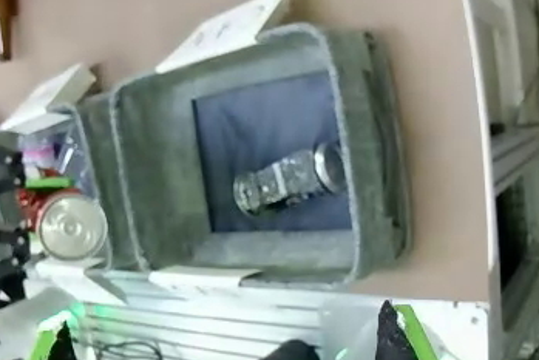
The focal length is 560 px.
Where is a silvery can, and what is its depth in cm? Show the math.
Position in the image: (286, 183)
Edge pixels: (282, 158), (294, 203)
Size in pixels = sqrt((294 - 282)^2 + (203 - 158)^2) = 47 px
Actual size ≈ 4.7 cm
Distance = focal length * actual size / size in pixels = 560 * 4.7 / 47 = 56.0 cm
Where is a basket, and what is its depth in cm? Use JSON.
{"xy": [379, 158], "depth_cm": 46.5}
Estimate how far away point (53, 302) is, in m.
1.169
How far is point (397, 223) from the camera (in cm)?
48.6
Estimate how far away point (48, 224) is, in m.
0.419
